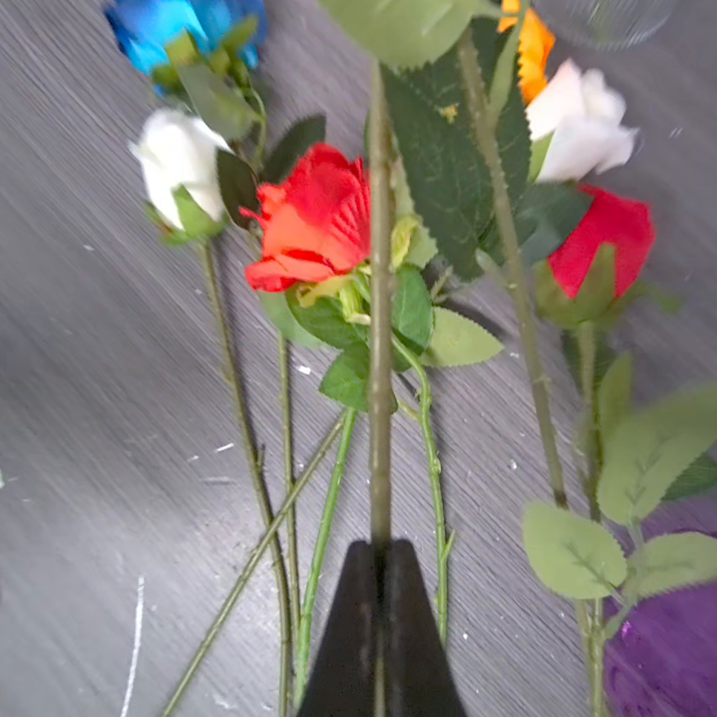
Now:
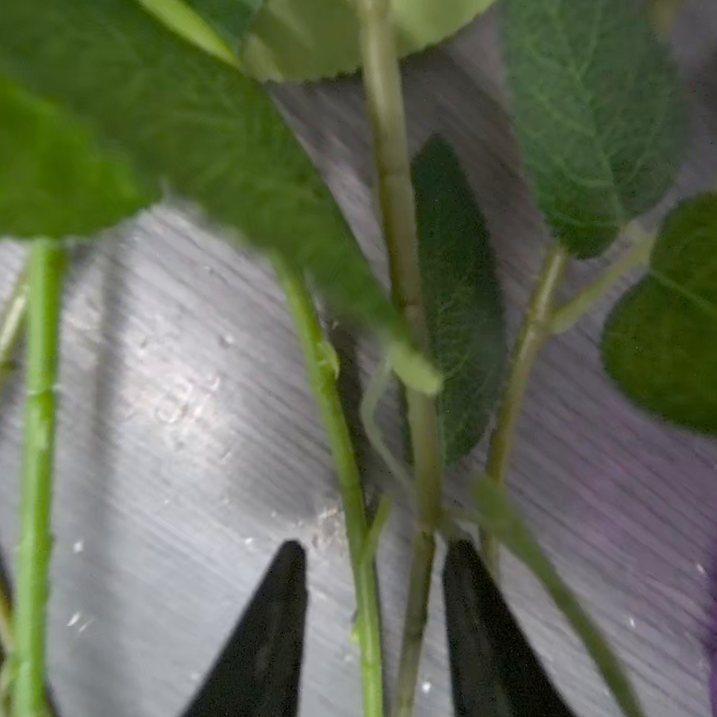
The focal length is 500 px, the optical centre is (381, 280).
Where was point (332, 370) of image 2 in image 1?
[438, 468]
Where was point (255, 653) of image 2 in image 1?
on the gripper
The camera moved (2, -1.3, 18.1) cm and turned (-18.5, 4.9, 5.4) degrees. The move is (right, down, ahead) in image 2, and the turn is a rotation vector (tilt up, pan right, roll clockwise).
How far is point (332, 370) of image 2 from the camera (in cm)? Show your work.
Match in image 1: (438, 468)
Lens distortion: small, but non-square pixels can throw off triangulation
Estimated depth ≈ 9.3 cm
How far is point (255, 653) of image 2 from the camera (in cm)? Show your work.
Match in image 1: it moves with the camera, so can't triangulate
Estimated depth ≈ 6.7 cm
